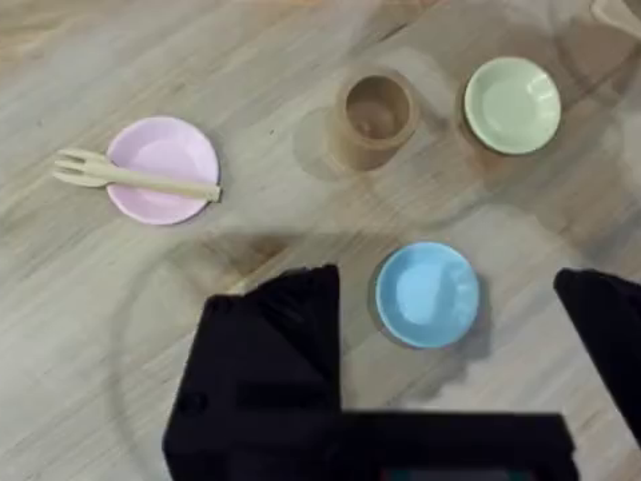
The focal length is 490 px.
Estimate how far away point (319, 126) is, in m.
0.377
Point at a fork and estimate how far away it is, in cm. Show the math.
Pixel: (131, 175)
Endpoints: (55, 163), (221, 191)
Span in the image = sqrt((221 - 55)**2 + (191 - 163)**2) = 168 px
True span ~ 11.2 cm
Distance from the camera = focal length * true span / span in the image = 490 * 11.2 / 168 = 32.7 cm
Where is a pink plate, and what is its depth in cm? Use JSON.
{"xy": [163, 166], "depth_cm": 35.5}
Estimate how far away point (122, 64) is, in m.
0.363
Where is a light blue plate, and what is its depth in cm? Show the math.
Pixel: (426, 294)
Endpoints: (374, 294), (481, 294)
Span in the image = 481 - 374 = 107 px
True span ~ 8.2 cm
Distance from the camera = focal length * true span / span in the image = 490 * 8.2 / 107 = 37.6 cm
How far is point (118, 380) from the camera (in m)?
0.341
